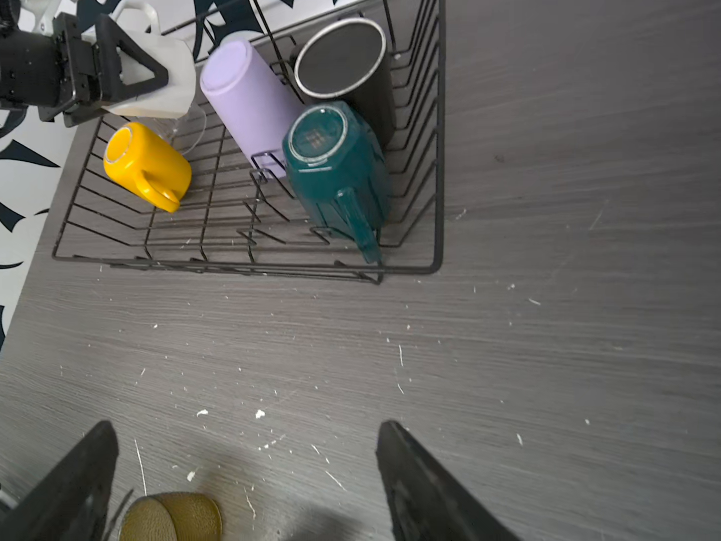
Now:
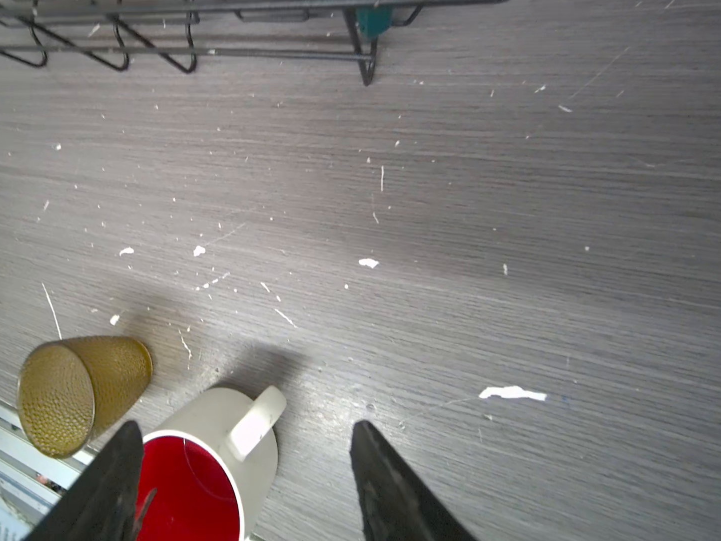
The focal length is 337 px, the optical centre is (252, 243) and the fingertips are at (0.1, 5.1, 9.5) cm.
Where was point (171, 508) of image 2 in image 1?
out of view
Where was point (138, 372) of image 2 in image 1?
[210, 530]
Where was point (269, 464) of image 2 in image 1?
out of view
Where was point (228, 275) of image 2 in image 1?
[284, 437]
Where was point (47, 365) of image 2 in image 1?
[140, 520]
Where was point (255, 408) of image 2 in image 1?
out of view
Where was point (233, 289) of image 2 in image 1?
[289, 450]
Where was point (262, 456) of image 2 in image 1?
out of view
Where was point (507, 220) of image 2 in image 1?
[510, 393]
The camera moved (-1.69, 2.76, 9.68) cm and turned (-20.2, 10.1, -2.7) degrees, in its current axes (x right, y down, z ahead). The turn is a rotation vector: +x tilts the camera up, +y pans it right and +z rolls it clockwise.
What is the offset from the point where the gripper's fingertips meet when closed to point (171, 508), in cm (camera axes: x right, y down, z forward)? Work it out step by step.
Match in image 1: out of view, so can't triangulate
Depth by eye ≈ 24.3 cm
Right of the camera ≈ -5.7 cm
Down from the camera ≈ 17.8 cm
From the fingertips = (right, down, depth) - fingertips = (-5.7, 17.8, 24.3) - (0.1, 5.1, 9.5) = (-5.8, 12.7, 14.8) cm
If I closed now, would that point be between the fingertips? no
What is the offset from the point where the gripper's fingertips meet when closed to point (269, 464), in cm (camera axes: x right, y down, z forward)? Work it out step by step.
Match in image 1: out of view, so can't triangulate
Depth by eye ≈ 23.0 cm
Right of the camera ≈ 1.2 cm
Down from the camera ≈ 14.0 cm
From the fingertips = (right, down, depth) - fingertips = (1.2, 14.0, 23.0) - (0.1, 5.1, 9.5) = (1.1, 8.9, 13.5) cm
If I closed now, would that point be between the fingertips? no
